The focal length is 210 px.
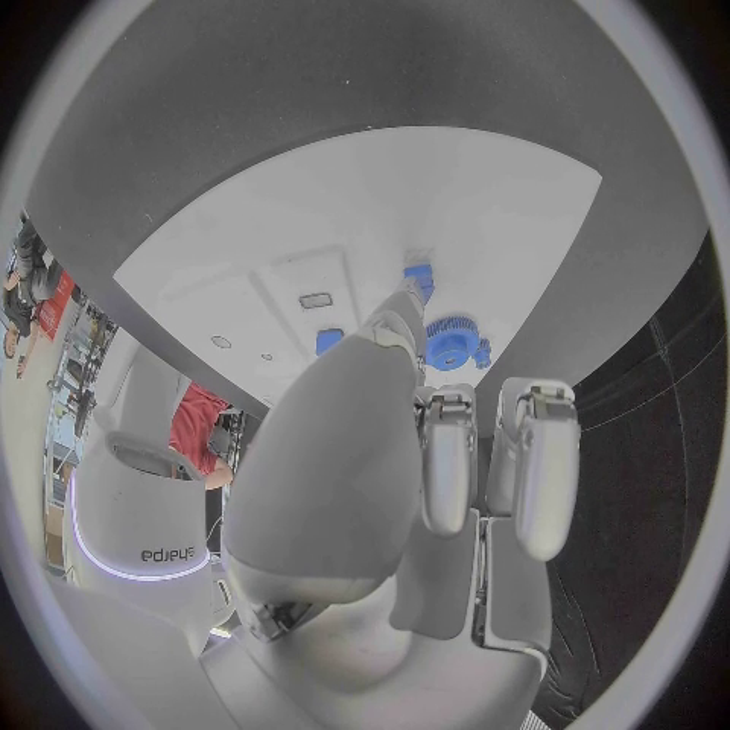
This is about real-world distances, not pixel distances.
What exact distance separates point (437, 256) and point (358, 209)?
0.183ft

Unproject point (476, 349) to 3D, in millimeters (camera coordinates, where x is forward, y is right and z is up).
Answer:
(179, 103, 14)

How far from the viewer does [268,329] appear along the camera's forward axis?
0.170m

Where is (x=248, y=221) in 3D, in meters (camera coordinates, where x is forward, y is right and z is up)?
(0.100, -0.071, 0.070)

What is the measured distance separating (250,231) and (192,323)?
12.4cm

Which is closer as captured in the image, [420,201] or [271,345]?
[420,201]

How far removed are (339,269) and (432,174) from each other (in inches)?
2.77

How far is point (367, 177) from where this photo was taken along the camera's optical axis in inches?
3.41

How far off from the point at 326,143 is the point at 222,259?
0.314 ft

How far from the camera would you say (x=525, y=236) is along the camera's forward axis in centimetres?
10.0

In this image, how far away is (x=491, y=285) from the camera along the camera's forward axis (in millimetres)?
135

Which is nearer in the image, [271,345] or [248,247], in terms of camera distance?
[248,247]

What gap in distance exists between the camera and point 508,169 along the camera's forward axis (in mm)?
73

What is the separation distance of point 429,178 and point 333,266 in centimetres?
6.9

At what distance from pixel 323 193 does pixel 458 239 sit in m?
0.082

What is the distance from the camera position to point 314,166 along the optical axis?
0.267 ft

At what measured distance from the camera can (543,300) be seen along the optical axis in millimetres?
142

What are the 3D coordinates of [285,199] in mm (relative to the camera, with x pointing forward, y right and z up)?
(93, -45, 73)

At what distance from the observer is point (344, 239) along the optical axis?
0.375 feet

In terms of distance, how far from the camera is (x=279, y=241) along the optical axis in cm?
11.2

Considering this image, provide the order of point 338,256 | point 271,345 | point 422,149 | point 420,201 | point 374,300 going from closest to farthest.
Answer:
1. point 422,149
2. point 420,201
3. point 338,256
4. point 374,300
5. point 271,345

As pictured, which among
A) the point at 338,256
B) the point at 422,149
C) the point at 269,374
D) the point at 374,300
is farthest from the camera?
the point at 269,374

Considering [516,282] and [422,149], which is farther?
[516,282]
